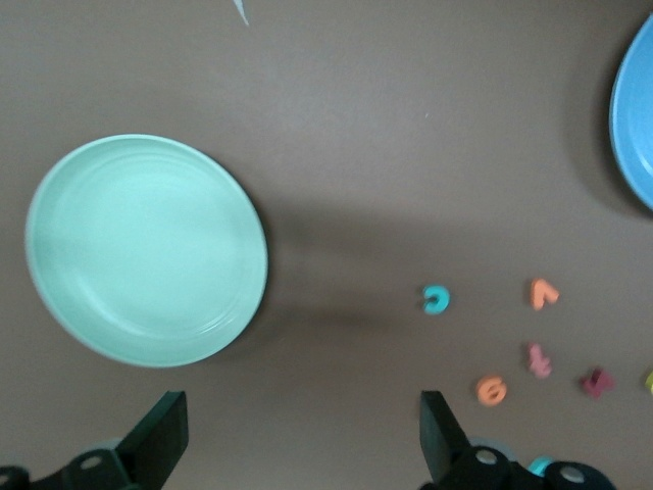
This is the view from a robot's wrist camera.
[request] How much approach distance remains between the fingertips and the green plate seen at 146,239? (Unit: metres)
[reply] 0.182 m
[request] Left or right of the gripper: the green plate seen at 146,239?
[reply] left
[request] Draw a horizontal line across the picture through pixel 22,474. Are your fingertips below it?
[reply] no
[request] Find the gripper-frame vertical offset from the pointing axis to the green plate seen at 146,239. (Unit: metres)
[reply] 0.055 m up
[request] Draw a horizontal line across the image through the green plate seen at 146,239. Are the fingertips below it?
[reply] yes
